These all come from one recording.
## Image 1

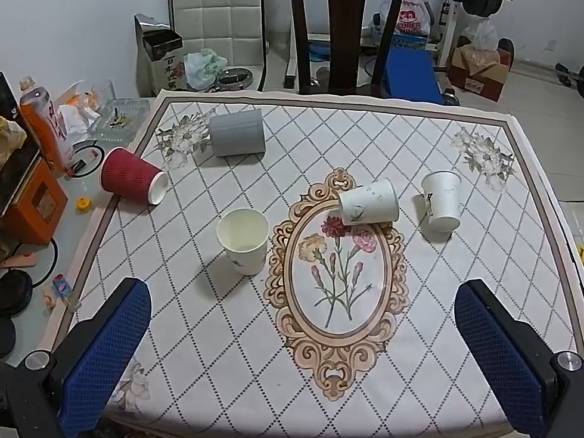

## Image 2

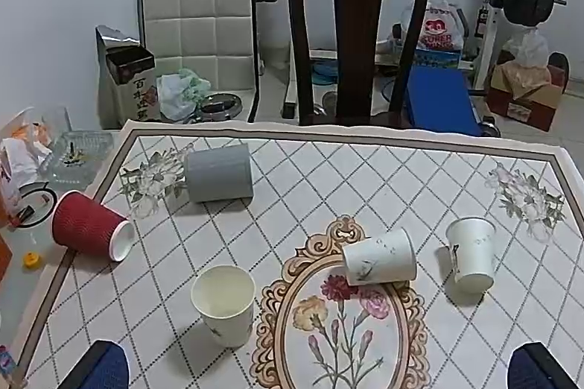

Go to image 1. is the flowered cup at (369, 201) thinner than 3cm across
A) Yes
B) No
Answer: B) No
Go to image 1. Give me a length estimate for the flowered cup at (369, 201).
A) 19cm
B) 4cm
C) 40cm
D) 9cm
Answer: D) 9cm
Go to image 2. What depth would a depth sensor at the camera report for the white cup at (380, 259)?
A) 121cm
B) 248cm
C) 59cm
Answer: C) 59cm
